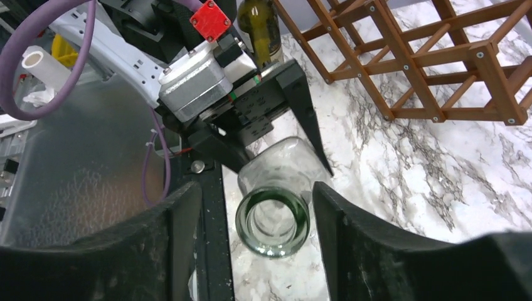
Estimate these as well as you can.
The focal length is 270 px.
If this photo were printed mirror-reversed across a two-page spread, which page would the wooden wine rack at pixel (503, 78) be on, right or left? Left.
To approach the wooden wine rack at pixel (503, 78), should a gripper at the image's centre head left or right in the picture? Right.
